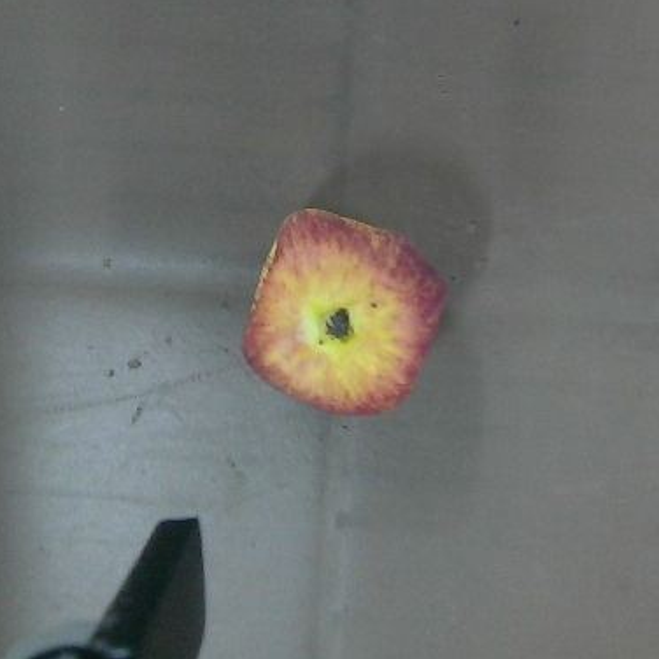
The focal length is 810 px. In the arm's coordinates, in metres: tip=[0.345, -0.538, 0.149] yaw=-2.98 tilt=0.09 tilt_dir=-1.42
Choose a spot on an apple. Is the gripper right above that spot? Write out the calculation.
Apple: pixel (349, 302)
Spot straight below the gripper: (420, 388)
Offset right in the image ≈ -0.023 m
Offset up in the image ≈ 0.039 m
Image right, in the arm's axes = (cos(yaw), sin(yaw)) = (cos(-2.98), sin(-2.98)) = (-0.987, -0.161)
Image up, in the arm's axes = (-sin(yaw), cos(yaw)) = (0.161, -0.987)
Move = offset right · image right + offset up · image up = -0.023 · (-0.987, -0.161) + 0.039 · (0.161, -0.987) = (0.029, -0.035) m
Target = tip + move = (0.345, -0.538) + (0.029, -0.035) = (0.374, -0.573) m
Distance to move = √(0.029² + (-0.035)²) = 0.045 m
Lined up (within 0.02 m)? 0.045 ≥ 0.02, so no
